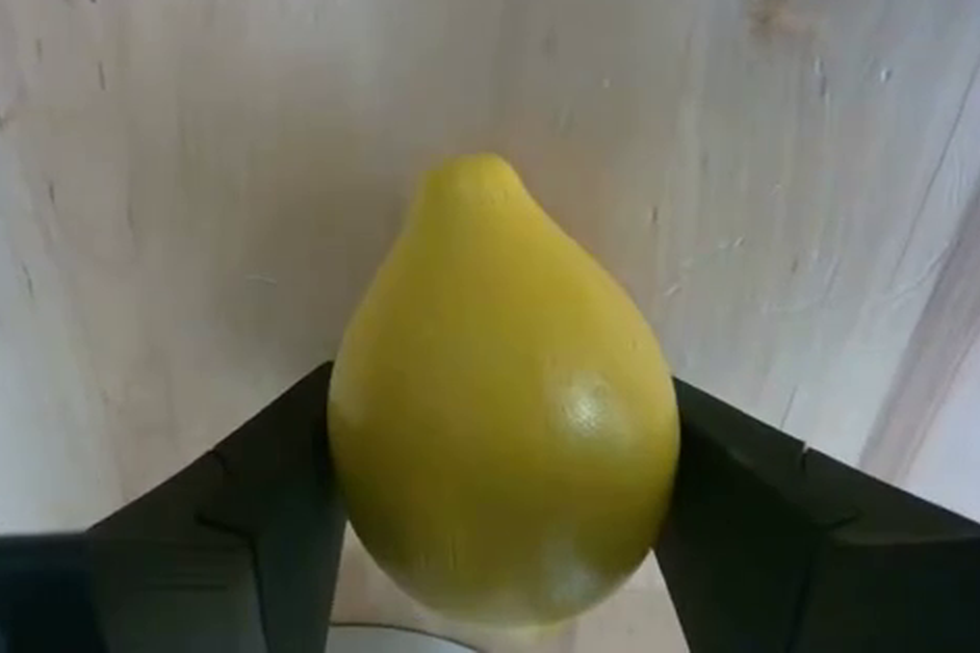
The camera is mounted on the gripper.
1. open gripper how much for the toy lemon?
Something like 47 millimeters.
